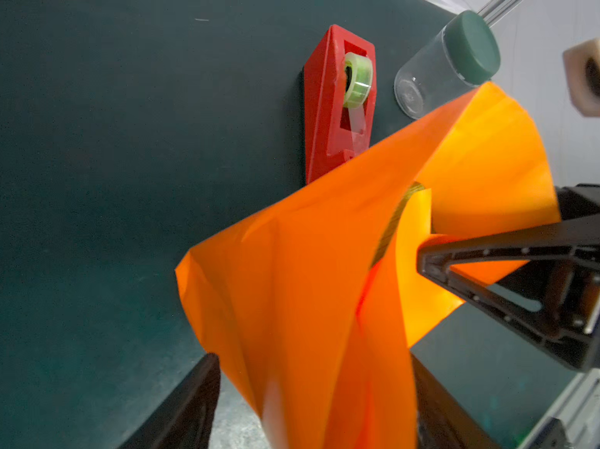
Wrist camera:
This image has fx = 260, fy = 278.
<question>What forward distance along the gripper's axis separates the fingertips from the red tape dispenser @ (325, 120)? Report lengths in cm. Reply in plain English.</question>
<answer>Around 22 centimetres to go.</answer>
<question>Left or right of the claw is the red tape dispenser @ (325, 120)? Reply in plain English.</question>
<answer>That's right.</answer>
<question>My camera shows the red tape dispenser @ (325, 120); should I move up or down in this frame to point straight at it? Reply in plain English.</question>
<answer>Looks like up.</answer>
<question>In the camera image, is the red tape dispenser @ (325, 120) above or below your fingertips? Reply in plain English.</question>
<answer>The red tape dispenser @ (325, 120) appears above the fingertips in the camera image.</answer>
